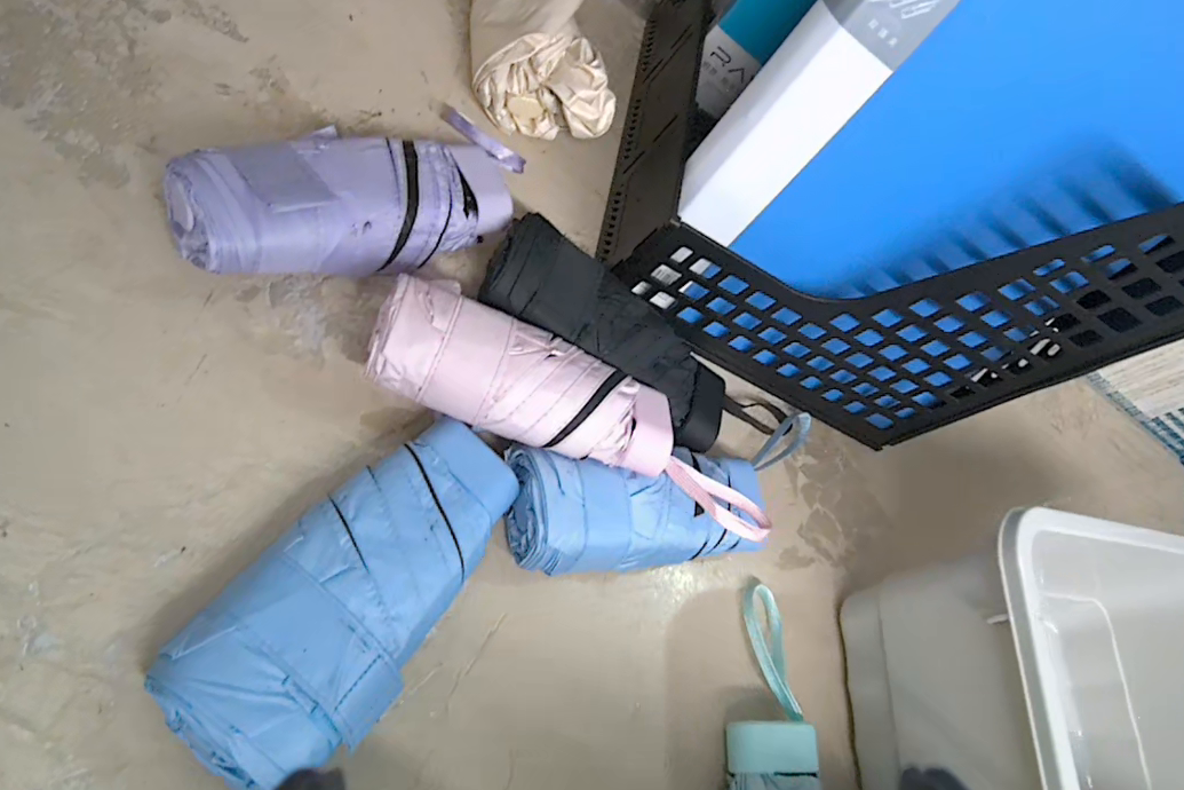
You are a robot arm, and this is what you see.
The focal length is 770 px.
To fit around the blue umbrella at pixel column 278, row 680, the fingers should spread 67 mm.
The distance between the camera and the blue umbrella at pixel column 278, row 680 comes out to 281 mm.
